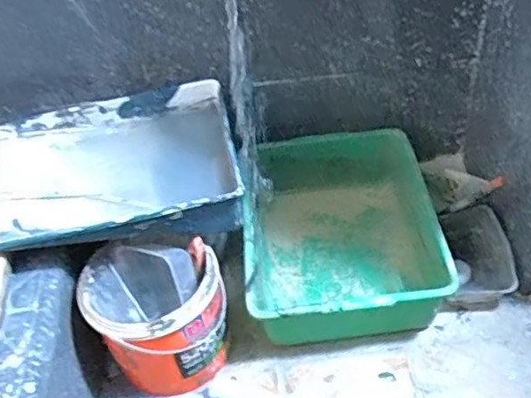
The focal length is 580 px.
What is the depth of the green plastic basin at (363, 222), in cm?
98.1
